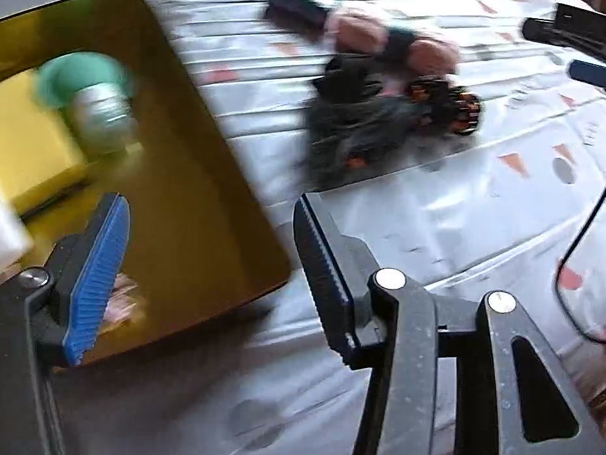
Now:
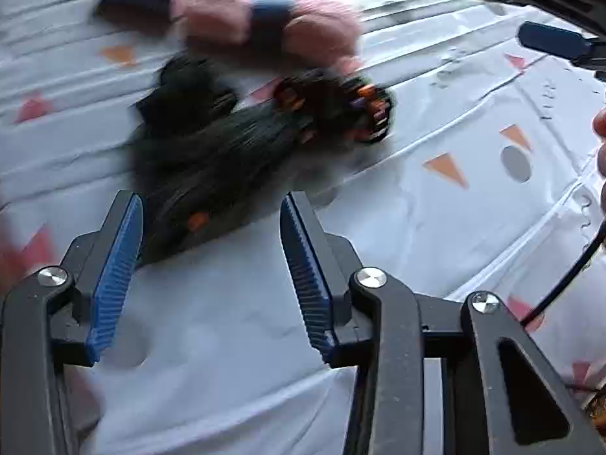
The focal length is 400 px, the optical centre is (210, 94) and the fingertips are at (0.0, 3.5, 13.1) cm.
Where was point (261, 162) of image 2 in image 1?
[400, 130]
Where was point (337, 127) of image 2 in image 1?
[445, 118]
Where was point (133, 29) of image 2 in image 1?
[293, 32]
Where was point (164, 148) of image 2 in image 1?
[338, 110]
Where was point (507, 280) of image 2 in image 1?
[554, 249]
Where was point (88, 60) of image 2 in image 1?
[262, 48]
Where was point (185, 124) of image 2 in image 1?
[347, 98]
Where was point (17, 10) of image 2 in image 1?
[192, 1]
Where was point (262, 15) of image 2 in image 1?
[395, 35]
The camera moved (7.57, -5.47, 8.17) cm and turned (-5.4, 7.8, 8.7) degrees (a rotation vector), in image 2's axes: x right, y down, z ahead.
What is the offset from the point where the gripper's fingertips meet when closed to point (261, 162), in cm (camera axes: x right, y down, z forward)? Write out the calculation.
Match in image 1: (400, 130)
Lens distortion: large, but it has little effect on this depth
Corrected for the turn = (400, 130) rotated by (5.4, -7.8, -8.7) degrees = (337, 68)
Parallax in y = 68 - 162 = -94 px
Pixels from centre = 68 - 94 = -26 px
Depth = (focal length × move down - pixels from centre × move ahead) / parallax = (400 × (-5.47) - (-26) × 8.17) / (-94) = (-2188 - (-212.42)) / (-94) = -1975.58 / (-94) = 21.0 cm
Right of the camera = (x - centre x) × depth / focal length = (261 - 210) × 21.0 / 400 = 2.7 cm
Down from the camera = (y - centre y) × depth / focal length = (162 - 94) × 21.0 / 400 = 3.6 cm
Offset = (right, down, depth) - fingertips = (2.7, 3.6, 21.0) - (0.0, 3.5, 13.1) = (2.7, 0.1, 7.9) cm
Between the fingers? no
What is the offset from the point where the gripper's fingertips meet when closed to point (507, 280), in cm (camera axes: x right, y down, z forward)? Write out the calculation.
Match in image 1: (554, 249)
Lens distortion: too large to triangulate
Estimated depth ≈ 17.4 cm
Right of the camera ≈ 18.2 cm
Down from the camera ≈ 11.3 cm
Offset = (right, down, depth) - fingertips = (18.2, 11.3, 17.4) - (0.0, 3.5, 13.1) = (18.2, 7.8, 4.3) cm
Between the fingers? no
